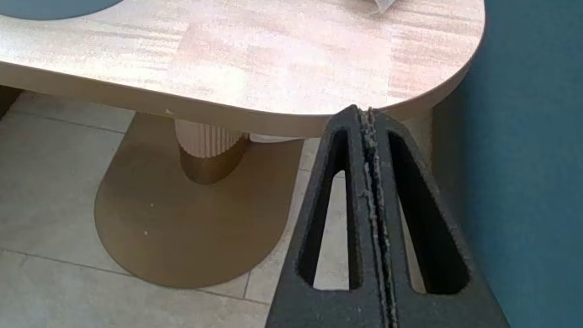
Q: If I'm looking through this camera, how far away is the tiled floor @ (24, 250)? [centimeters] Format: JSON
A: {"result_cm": 102}
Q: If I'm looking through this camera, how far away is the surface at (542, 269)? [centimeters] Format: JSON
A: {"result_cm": 61}
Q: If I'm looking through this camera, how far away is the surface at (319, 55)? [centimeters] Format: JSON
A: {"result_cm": 34}
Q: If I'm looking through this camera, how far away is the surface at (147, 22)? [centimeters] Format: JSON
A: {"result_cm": 35}
